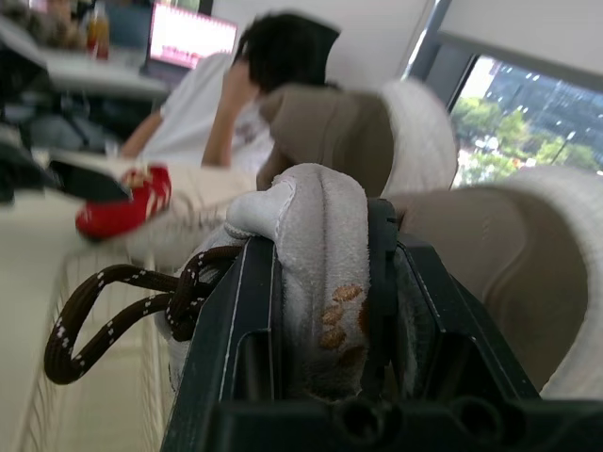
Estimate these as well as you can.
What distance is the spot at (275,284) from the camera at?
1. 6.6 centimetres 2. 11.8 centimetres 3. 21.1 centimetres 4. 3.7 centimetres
1.
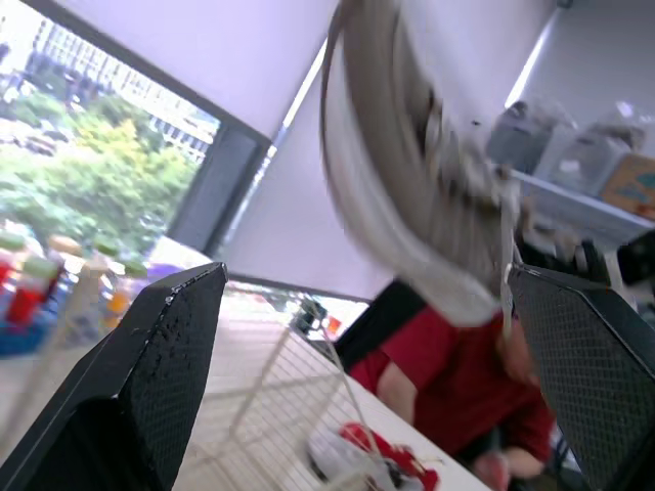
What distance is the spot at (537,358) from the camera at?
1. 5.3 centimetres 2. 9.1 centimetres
2.
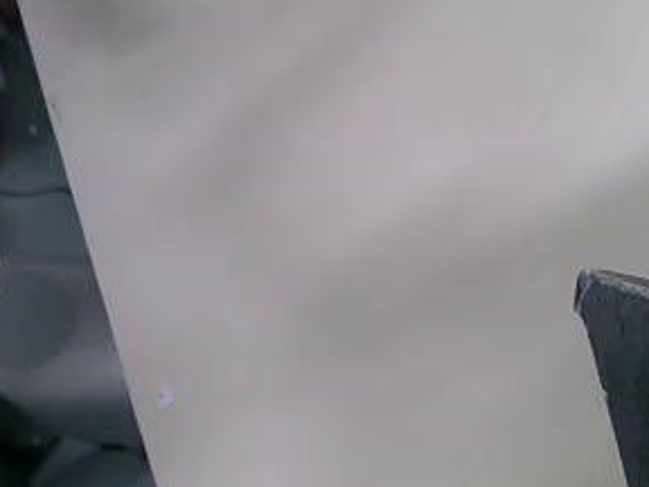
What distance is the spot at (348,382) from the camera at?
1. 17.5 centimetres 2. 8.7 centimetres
1.
